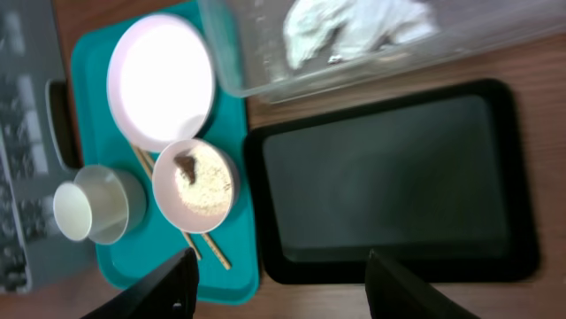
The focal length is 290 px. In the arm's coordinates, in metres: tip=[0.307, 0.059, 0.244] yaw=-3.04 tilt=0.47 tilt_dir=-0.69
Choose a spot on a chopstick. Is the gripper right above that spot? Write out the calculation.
Chopstick: at (144, 159)
Where the gripper would land: (355, 167)
Error right in the picture ≈ -0.314 m
Error up in the picture ≈ -0.001 m
Picture right, in the arm's axes = (cos(yaw), sin(yaw)) = (cos(-3.04), sin(-3.04)) = (-0.995, -0.101)
Picture up, in the arm's axes = (-sin(yaw), cos(yaw)) = (0.101, -0.995)
Move = error right × picture right + error up × picture up = -0.314 × (-0.995, -0.101) + (-0.001) × (0.101, -0.995) = (0.312, 0.033) m
New position = tip + move = (0.307, 0.059) + (0.312, 0.033) = (0.619, 0.092) m
Distance to move = √(0.312² + 0.033²) = 0.314 m
Lined up (within 0.02 m)? 0.314 ≥ 0.02, so no
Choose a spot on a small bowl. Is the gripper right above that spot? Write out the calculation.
Small bowl: at (193, 222)
Where the gripper would land: (355, 167)
Error right in the picture ≈ -0.195 m
Error up in the picture ≈ -0.075 m
Picture right, in the arm's axes = (cos(yaw), sin(yaw)) = (cos(-3.04), sin(-3.04)) = (-0.995, -0.101)
Picture up, in the arm's axes = (-sin(yaw), cos(yaw)) = (0.101, -0.995)
Move = error right × picture right + error up × picture up = -0.195 × (-0.995, -0.101) + (-0.075) × (0.101, -0.995) = (0.186, 0.094) m
New position = tip + move = (0.307, 0.059) + (0.186, 0.094) = (0.493, 0.153) m
Distance to move = √(0.186² + 0.094²) = 0.208 m
Lined up (within 0.02 m)? 0.208 ≥ 0.02, so no
